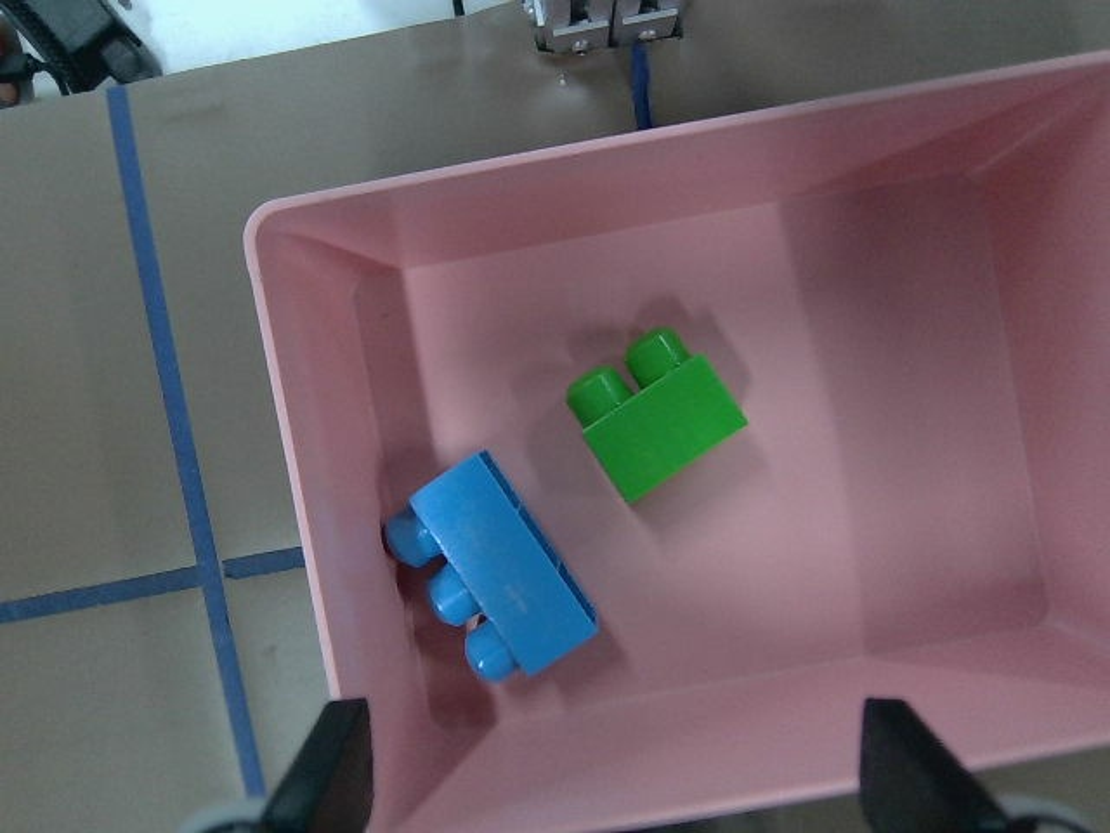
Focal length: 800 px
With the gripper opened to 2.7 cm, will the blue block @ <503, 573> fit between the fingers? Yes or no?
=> no
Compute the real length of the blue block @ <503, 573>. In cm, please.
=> 9.7 cm
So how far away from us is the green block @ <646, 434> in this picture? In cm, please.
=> 36.0 cm
